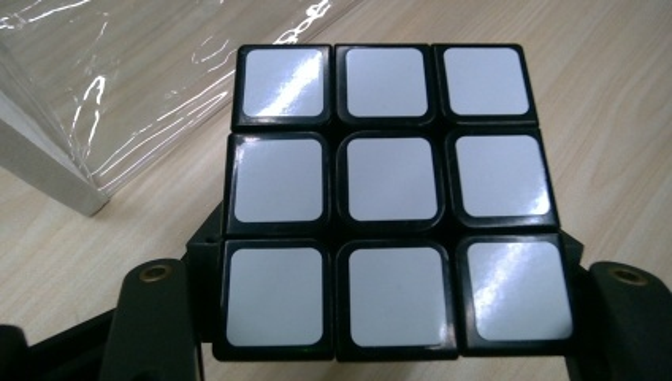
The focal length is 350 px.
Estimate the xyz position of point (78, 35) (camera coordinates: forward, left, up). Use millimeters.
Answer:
(165, 124, 75)

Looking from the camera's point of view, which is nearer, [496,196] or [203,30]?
[496,196]

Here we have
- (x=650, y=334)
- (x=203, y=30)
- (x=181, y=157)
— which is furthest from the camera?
(x=203, y=30)

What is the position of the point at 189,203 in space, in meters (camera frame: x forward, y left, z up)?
(0.144, 0.061, -0.005)

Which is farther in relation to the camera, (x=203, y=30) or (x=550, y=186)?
(x=203, y=30)

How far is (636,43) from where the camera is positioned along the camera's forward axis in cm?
18.4

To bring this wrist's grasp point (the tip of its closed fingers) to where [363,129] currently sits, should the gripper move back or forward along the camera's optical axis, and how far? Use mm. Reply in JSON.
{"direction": "back", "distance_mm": 43}

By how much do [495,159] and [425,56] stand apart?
0.027 m

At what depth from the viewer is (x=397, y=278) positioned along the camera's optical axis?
6.1 cm

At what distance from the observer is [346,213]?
0.065m

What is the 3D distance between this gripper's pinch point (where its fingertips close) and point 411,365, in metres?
0.064

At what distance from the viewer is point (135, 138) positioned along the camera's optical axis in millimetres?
151

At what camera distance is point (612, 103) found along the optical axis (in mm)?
171

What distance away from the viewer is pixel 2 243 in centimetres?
13.4

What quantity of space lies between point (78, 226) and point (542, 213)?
0.162 metres

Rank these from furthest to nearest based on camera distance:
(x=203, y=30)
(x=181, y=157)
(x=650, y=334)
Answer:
(x=203, y=30), (x=181, y=157), (x=650, y=334)

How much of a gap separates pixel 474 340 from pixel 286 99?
5.9 centimetres

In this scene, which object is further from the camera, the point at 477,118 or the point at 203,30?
the point at 203,30

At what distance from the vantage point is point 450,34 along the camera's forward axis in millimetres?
179

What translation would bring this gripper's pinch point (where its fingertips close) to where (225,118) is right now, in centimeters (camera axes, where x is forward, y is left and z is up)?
(4.3, 6.0, 4.0)

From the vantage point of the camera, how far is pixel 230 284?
62 mm

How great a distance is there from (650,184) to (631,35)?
8.7 centimetres

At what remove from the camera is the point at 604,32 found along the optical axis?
0.607ft

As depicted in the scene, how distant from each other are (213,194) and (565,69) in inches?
7.25

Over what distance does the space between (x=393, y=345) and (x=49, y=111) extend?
178 mm

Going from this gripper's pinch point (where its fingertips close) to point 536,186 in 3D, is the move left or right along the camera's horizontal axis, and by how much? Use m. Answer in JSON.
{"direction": "right", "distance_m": 0.030}

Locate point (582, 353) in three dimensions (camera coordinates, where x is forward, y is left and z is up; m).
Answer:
(0.060, -0.043, -0.029)
